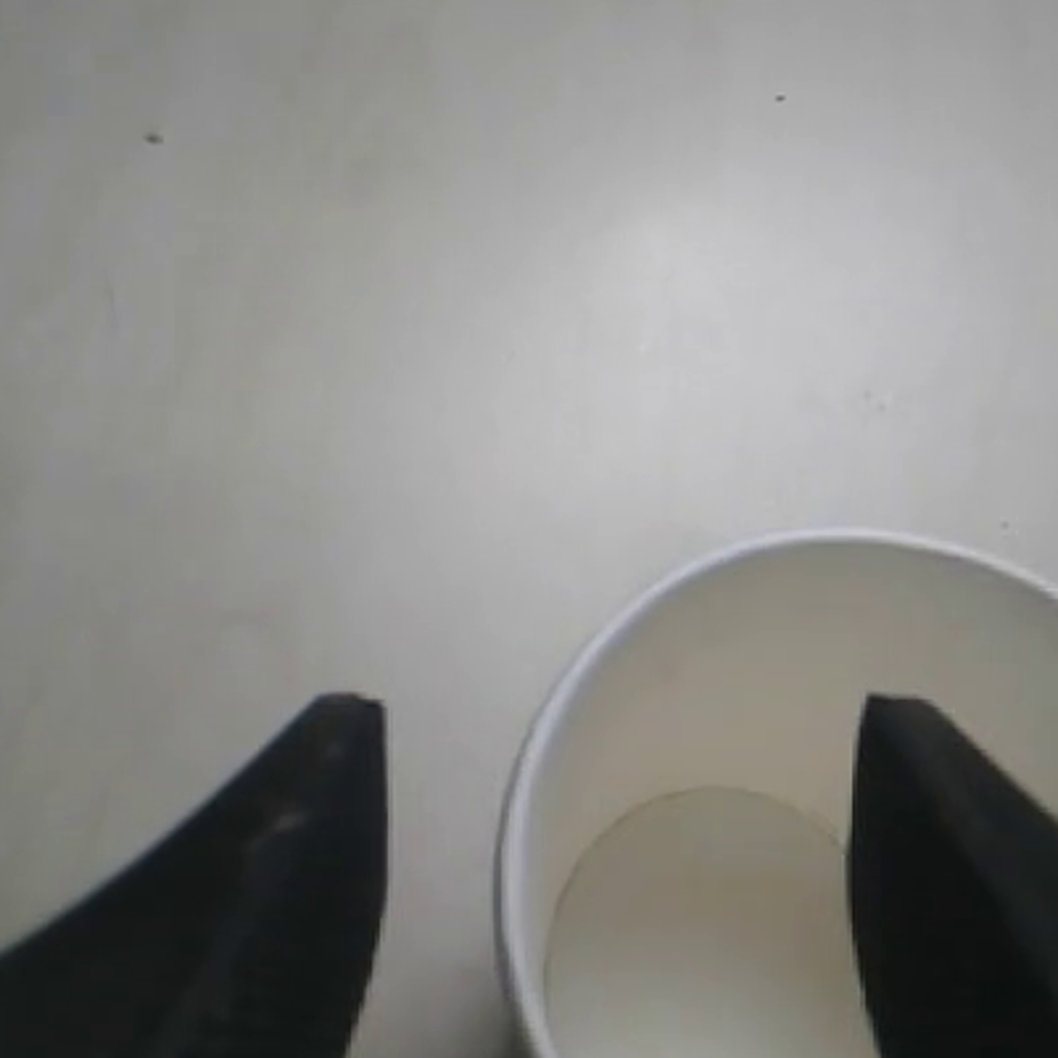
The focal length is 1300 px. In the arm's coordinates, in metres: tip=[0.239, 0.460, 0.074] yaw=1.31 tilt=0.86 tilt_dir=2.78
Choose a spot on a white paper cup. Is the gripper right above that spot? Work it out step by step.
White paper cup: at (718, 919)
Where the gripper would land: (551, 922)
Error right in the picture ≈ 0.025 m
Error up in the picture ≈ 0.002 m
Picture right, in the arm's axes = (cos(yaw), sin(yaw)) = (cos(1.31), sin(1.31)) = (0.258, 0.966)
Picture up, in the arm's axes = (-sin(yaw), cos(yaw)) = (-0.966, 0.258)
Move = error right × picture right + error up × picture up = 0.025 × (0.258, 0.966) + 0.002 × (-0.966, 0.258) = (0.005, 0.025) m
Target = tip + move = (0.239, 0.460) + (0.005, 0.025) = (0.244, 0.485) m
Distance to move = √(0.005² + 0.025²) = 0.025 m
Lined up (within 0.02 m)? 0.025 ≥ 0.02, so no
